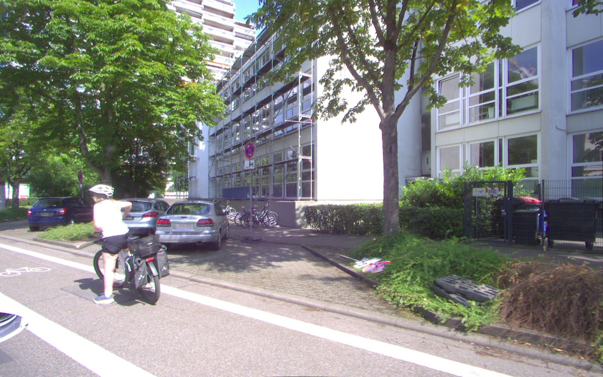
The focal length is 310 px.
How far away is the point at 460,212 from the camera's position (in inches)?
398

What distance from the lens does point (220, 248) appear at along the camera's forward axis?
31.4 ft

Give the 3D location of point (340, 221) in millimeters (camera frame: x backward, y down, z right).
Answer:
(-12301, 1051, 1536)

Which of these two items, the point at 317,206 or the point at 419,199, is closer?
the point at 419,199

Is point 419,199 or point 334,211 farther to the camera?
point 334,211

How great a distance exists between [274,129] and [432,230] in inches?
420

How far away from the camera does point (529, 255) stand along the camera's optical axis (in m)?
8.21

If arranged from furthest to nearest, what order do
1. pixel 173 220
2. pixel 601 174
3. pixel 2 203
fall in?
pixel 2 203 → pixel 601 174 → pixel 173 220

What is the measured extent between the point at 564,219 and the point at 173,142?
53.4 feet

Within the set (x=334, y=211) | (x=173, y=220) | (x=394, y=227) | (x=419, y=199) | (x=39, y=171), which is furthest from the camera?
(x=39, y=171)

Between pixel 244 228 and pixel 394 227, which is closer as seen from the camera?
pixel 394 227

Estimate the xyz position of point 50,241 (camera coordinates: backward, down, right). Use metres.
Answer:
(-10.19, 1.49, -8.33)

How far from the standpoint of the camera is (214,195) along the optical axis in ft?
103

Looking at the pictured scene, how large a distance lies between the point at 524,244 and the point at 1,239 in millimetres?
17859

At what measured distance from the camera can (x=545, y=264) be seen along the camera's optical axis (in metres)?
7.15

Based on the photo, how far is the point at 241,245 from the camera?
1031 centimetres

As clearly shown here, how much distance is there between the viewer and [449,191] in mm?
11066

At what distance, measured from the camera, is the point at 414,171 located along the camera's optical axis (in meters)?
19.3

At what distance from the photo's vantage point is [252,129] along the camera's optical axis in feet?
75.6

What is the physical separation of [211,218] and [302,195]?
900 cm

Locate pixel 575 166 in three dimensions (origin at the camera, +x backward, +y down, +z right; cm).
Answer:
(-1366, -120, 1214)

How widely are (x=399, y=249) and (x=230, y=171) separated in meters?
23.7

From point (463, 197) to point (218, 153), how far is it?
22523 mm
